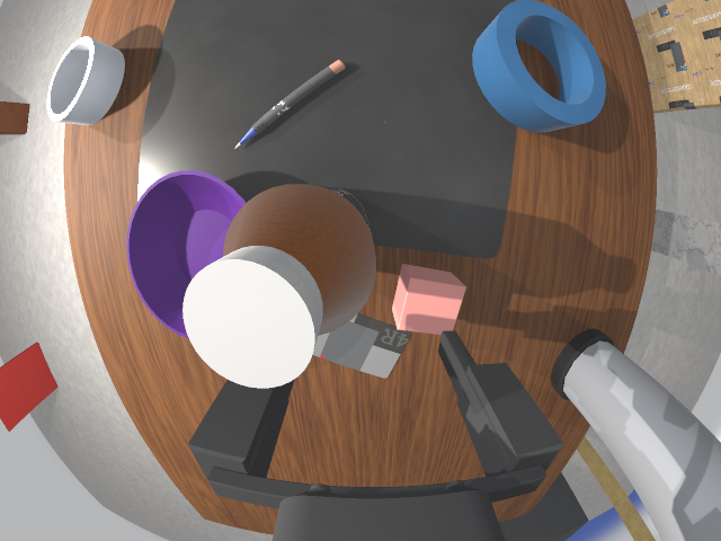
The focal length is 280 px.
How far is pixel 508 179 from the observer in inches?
7.93

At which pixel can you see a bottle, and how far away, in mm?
[273,292], 51 mm

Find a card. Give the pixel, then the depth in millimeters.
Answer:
(363, 345), 241 millimeters

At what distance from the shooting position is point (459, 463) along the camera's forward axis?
0.975 feet

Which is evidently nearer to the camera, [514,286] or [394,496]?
[394,496]

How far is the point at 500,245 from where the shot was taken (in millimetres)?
217

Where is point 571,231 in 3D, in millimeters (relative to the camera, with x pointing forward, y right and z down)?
(213, 199, -37)

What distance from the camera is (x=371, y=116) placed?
0.622 ft

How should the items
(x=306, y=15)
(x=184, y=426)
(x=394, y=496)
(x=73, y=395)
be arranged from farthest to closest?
(x=73, y=395) > (x=184, y=426) > (x=306, y=15) > (x=394, y=496)

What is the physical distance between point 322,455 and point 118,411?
193.5cm

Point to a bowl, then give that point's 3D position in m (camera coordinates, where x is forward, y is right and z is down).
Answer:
(177, 238), at (0.210, -0.160, -0.028)

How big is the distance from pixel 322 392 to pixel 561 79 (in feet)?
1.233

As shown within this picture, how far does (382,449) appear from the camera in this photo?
0.283 m

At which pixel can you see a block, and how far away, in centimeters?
(427, 300), 18.9 centimeters

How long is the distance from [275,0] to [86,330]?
182.2 cm

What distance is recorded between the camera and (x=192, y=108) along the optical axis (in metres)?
0.183

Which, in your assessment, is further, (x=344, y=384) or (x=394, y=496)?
(x=344, y=384)

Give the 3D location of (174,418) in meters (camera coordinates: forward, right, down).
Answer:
(0.279, -0.245, 0.195)

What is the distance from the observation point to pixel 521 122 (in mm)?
177

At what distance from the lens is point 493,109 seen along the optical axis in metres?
0.185

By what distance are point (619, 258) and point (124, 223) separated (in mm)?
521

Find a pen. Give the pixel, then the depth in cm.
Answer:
(293,99), 17.8 cm
